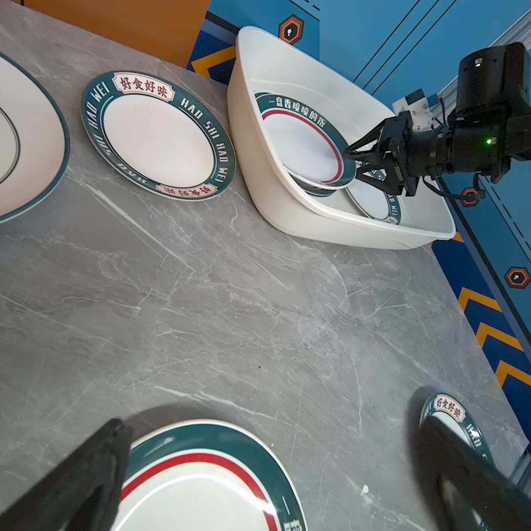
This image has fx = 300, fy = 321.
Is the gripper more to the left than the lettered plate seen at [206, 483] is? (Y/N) N
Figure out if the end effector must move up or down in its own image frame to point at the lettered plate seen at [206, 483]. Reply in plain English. The answer is down.
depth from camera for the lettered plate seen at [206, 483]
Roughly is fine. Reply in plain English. Estimated at 249 millimeters.
